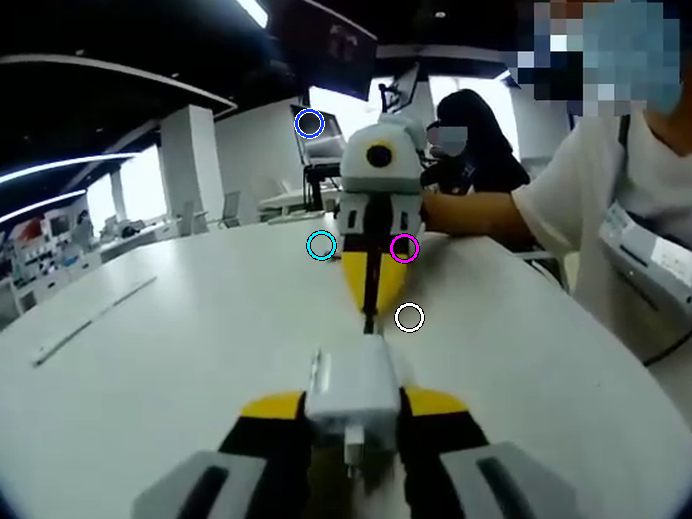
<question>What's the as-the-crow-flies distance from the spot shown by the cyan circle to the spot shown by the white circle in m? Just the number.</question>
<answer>0.271</answer>
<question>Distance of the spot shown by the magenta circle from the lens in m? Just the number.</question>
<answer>0.207</answer>
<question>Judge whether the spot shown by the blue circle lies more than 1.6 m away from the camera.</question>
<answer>no</answer>
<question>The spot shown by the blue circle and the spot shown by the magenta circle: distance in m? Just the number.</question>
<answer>0.837</answer>
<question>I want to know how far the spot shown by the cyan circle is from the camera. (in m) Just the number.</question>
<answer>0.442</answer>
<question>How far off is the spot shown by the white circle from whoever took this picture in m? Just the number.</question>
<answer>0.195</answer>
